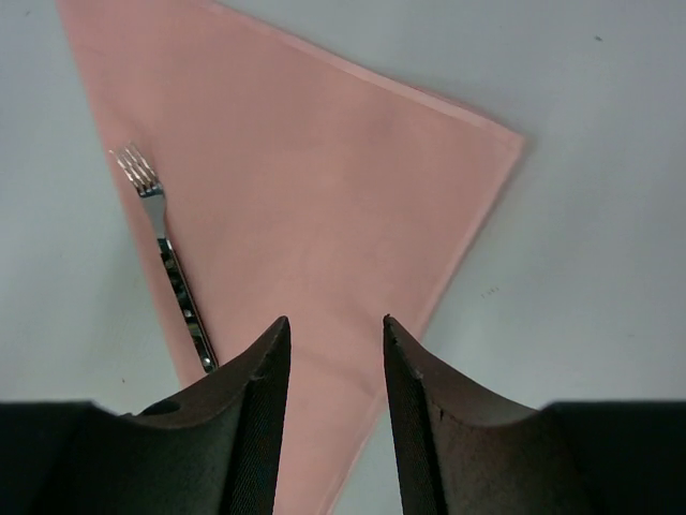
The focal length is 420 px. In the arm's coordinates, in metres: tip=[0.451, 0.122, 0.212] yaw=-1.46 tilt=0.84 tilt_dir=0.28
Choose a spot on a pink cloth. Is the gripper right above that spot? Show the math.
Pink cloth: pixel (332, 190)
Spot straight below the gripper: (381, 273)
Error right in the picture ≈ -0.040 m
Error up in the picture ≈ 0.069 m
Picture right, in the arm's axes = (cos(yaw), sin(yaw)) = (cos(-1.46), sin(-1.46)) = (0.111, -0.994)
Picture up, in the arm's axes = (-sin(yaw), cos(yaw)) = (0.994, 0.111)
Move = error right · picture right + error up · picture up = -0.040 · (0.111, -0.994) + 0.069 · (0.994, 0.111) = (0.064, 0.047) m
Target = tip + move = (0.451, 0.122) + (0.064, 0.047) = (0.515, 0.169) m
Distance to move = √(0.064² + 0.047²) = 0.079 m
Lined up (within 0.02 m)? 0.079 ≥ 0.02, so no
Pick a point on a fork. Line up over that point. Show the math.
Fork: pixel (142, 176)
Spot straight below the gripper: (381, 273)
Error right in the picture ≈ -0.215 m
Error up in the picture ≈ 0.086 m
Picture right, in the arm's axes = (cos(yaw), sin(yaw)) = (cos(-1.46), sin(-1.46)) = (0.111, -0.994)
Picture up, in the arm's axes = (-sin(yaw), cos(yaw)) = (0.994, 0.111)
Move = error right · picture right + error up · picture up = -0.215 · (0.111, -0.994) + 0.086 · (0.994, 0.111) = (0.062, 0.223) m
Target = tip + move = (0.451, 0.122) + (0.062, 0.223) = (0.513, 0.345) m
Distance to move = √(0.062² + 0.223²) = 0.231 m
Lined up to begin with (within 0.02 m)? 0.231 ≥ 0.02, so no
